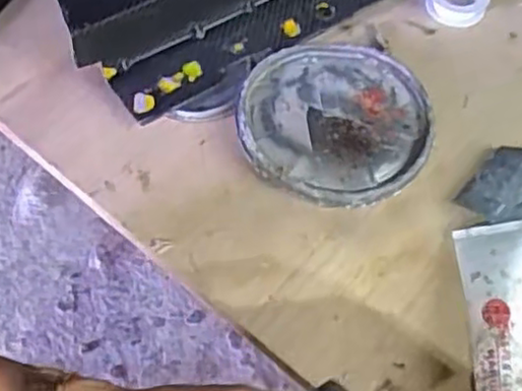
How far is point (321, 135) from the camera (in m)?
0.552
